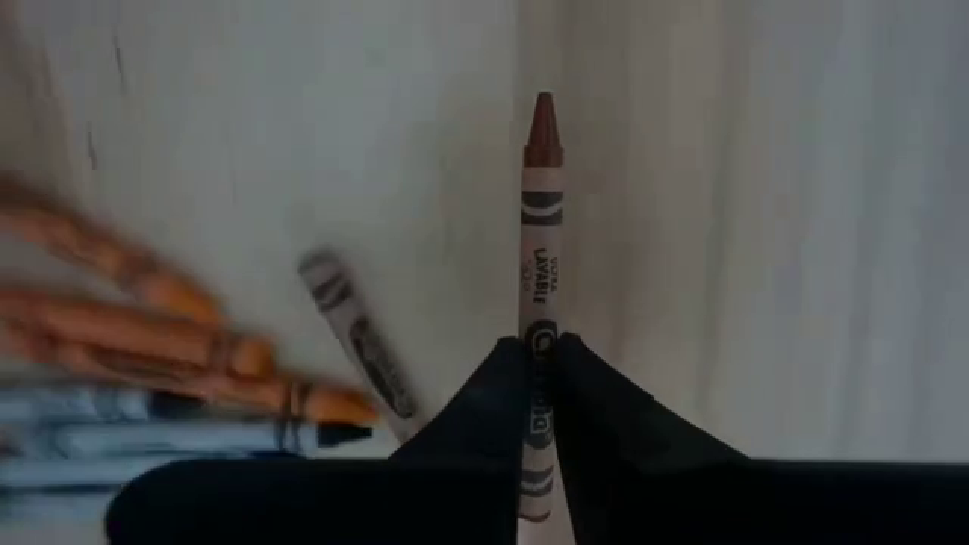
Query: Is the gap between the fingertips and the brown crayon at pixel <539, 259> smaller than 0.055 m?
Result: yes
